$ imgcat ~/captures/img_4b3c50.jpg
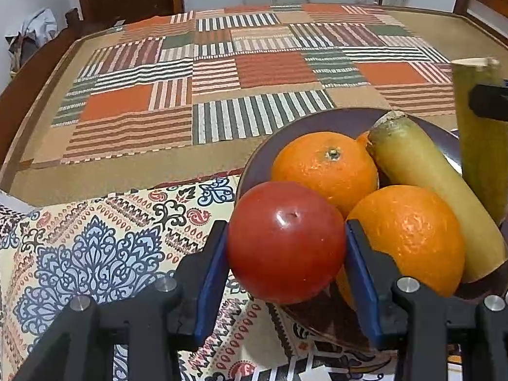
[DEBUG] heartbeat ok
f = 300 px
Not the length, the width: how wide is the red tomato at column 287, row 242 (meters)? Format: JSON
{"value_m": 0.043}
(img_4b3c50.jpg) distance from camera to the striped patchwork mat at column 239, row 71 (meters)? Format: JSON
{"value_m": 0.712}
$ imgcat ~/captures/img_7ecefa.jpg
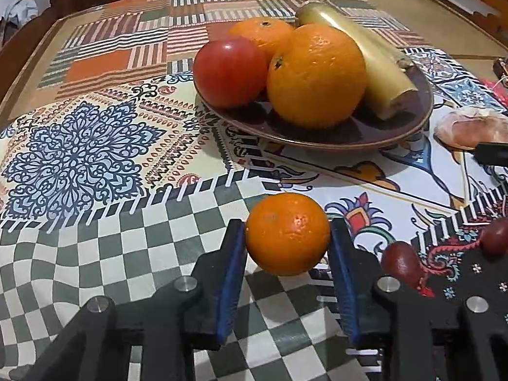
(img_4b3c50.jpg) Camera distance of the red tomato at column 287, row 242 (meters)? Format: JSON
{"value_m": 0.094}
